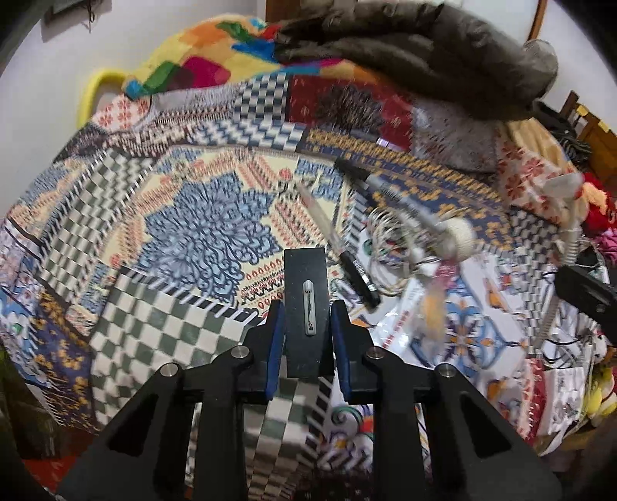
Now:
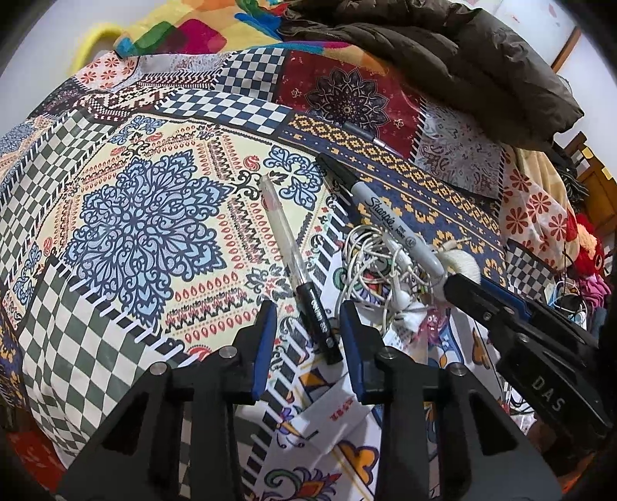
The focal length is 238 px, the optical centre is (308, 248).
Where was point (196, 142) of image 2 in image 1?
[236, 164]
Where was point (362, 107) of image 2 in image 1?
[363, 114]
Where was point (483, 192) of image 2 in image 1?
[480, 168]
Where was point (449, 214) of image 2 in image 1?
[449, 190]
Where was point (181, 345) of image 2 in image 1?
[256, 311]
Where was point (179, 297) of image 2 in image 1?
[249, 277]
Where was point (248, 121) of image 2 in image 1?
[274, 141]
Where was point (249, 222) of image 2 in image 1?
[294, 216]
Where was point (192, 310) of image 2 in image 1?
[261, 284]
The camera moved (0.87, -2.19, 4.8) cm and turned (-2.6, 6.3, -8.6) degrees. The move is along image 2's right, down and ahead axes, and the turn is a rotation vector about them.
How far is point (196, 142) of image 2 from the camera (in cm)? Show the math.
Match in image 1: (236, 164)
Lens distortion: too large to triangulate
Depth by eye: about 16.9 cm
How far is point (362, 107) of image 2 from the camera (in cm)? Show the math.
Match in image 1: (363, 114)
Lens distortion: too large to triangulate
Depth by eye: about 27.3 cm
